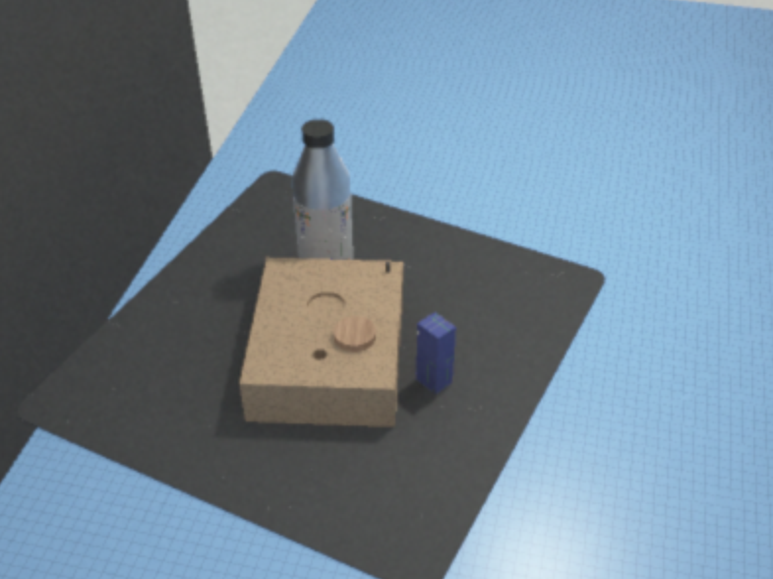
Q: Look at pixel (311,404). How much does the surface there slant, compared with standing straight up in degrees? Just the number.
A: 0
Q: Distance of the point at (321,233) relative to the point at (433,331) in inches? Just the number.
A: 6.7
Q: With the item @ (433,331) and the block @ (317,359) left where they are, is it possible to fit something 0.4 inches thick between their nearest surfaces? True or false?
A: True.
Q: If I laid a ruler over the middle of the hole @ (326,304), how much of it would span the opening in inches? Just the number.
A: 1.4
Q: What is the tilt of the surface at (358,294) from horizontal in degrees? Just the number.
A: 0
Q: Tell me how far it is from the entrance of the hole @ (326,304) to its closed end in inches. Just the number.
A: 0.2
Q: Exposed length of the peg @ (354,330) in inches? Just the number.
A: 0.3
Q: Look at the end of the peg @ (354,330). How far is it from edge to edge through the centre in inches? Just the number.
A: 1.5
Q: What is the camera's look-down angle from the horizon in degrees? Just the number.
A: 41
